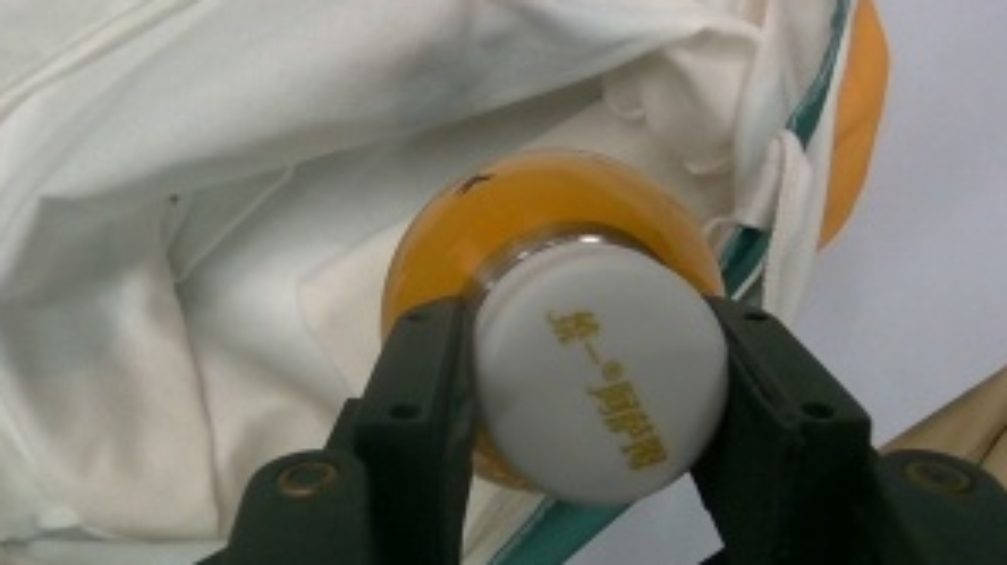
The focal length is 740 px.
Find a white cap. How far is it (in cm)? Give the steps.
Location: (597, 331)
Edges: (600, 243), (600, 502)
Apparent size = 502 − 243 = 259 px
True size ≈ 3.2 cm
Distance from the camera = focal length × true size ÷ apparent size = 740 × 3.2 ÷ 259 = 9.1 cm
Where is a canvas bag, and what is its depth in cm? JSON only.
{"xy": [137, 148], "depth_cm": 18.2}
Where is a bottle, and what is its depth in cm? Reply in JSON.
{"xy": [597, 430], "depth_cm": 9.1}
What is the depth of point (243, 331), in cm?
28.1
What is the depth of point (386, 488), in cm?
7.5
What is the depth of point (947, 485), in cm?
6.9
